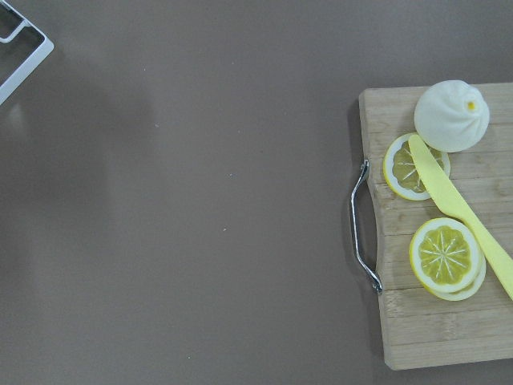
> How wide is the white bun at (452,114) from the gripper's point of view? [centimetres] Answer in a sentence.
Side to side, the width of the white bun at (452,114) is about 5.8 centimetres.
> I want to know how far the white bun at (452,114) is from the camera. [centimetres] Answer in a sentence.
The camera is separated from the white bun at (452,114) by 29.1 centimetres.
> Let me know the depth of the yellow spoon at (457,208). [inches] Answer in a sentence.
The camera sees the yellow spoon at (457,208) at a depth of 12.2 inches.
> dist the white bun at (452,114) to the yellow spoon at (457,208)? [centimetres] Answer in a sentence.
The distance separating the white bun at (452,114) and the yellow spoon at (457,208) is roughly 7.8 centimetres.
